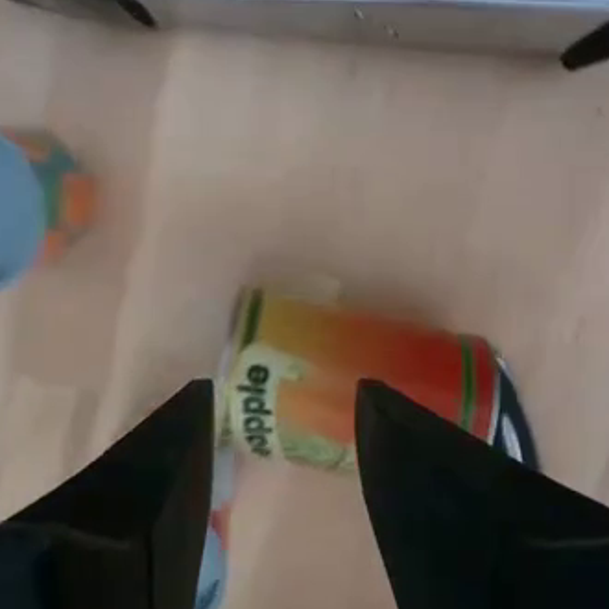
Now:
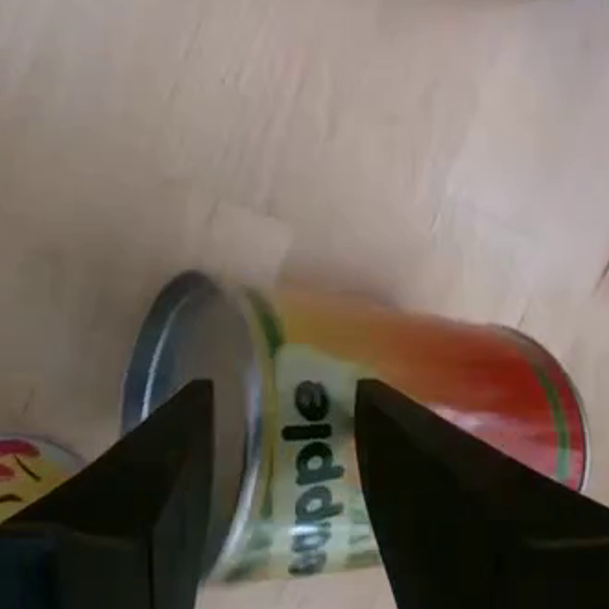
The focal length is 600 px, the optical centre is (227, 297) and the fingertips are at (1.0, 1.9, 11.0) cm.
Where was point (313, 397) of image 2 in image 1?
[259, 373]
